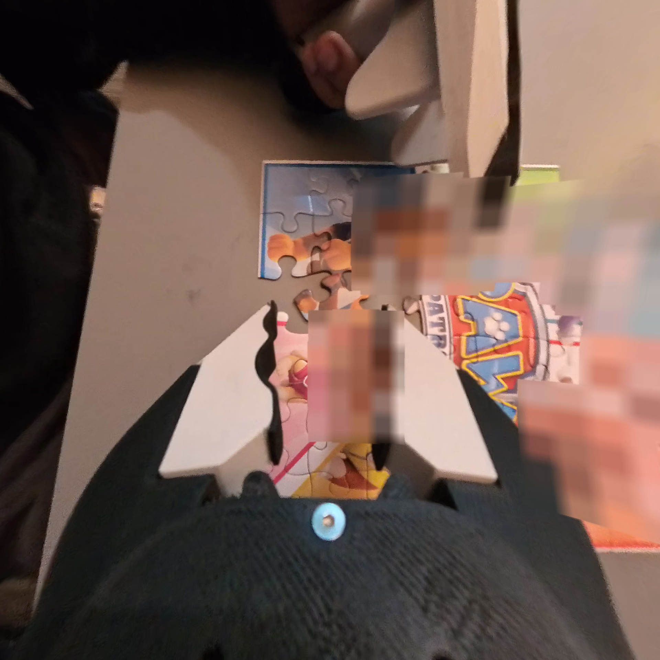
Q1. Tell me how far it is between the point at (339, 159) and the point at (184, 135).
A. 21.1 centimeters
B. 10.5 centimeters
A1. B

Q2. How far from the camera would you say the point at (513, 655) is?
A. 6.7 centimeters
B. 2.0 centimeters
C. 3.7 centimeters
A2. C

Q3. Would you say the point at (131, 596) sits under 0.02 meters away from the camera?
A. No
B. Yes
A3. A

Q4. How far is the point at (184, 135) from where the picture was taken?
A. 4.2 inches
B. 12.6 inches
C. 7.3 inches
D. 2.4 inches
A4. C

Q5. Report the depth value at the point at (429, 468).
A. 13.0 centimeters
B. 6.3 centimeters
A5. B

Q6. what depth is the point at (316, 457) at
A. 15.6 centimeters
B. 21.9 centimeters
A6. A

